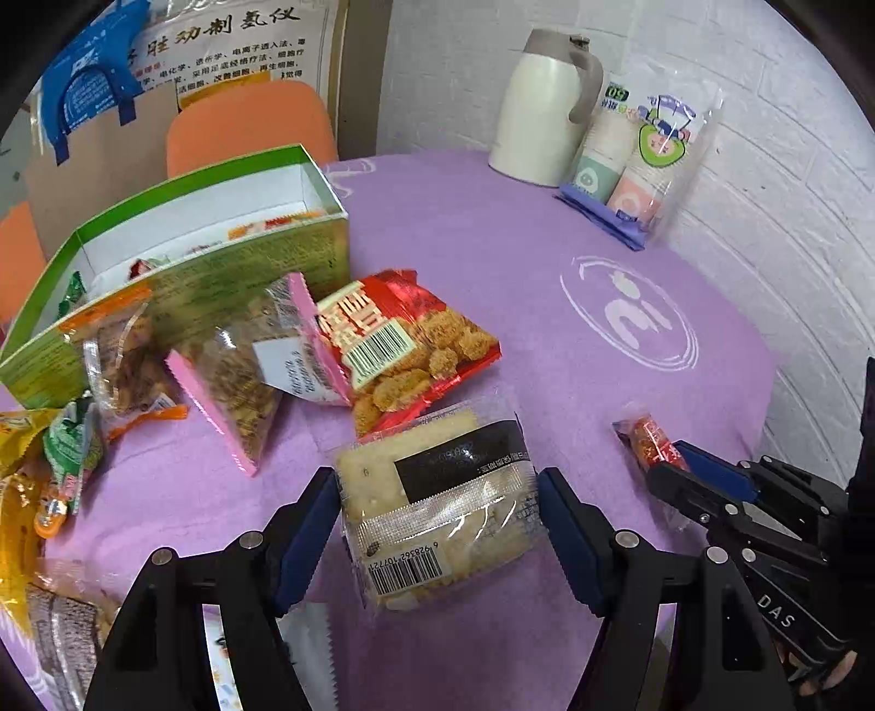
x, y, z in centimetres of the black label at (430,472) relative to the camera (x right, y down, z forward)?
-0.3, 2.9, 10.9
